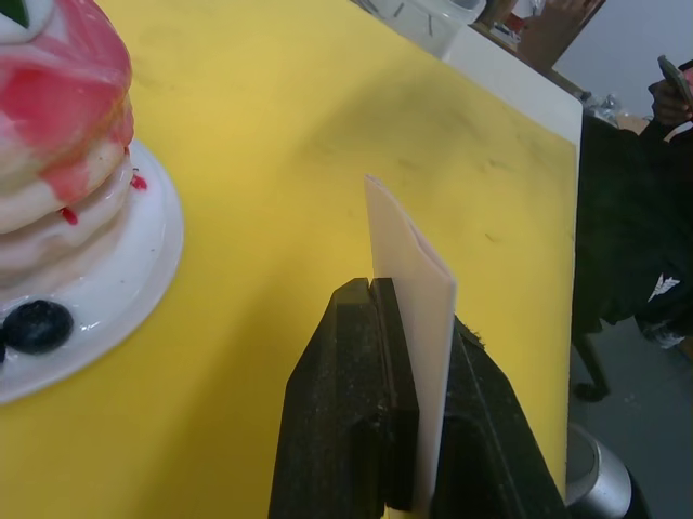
What depth does the camera see the surface at [66, 65] at?

8.6 centimeters.

What distance separates the surface at [54, 43] from the surface at [126, 207]?

4.9 centimeters.

Is the camera closer to the surface at [178, 274] than to the surface at [373, 292]? Yes or no?

No.

Under 50 centimeters from the camera, the surface at [619, 307]? Yes or no?

No.

At what distance from the camera does the surface at [54, 43] appear?

8.6 centimeters.

does the surface at [126, 207] sit further than 20 centimeters away from the lens
Yes or no?

No.

If I'm looking through this camera, how far away is the surface at [405, 310]?

7.1 centimeters.

From the surface at [619, 307], how far is the surface at [373, 292]?

90.6 centimeters.

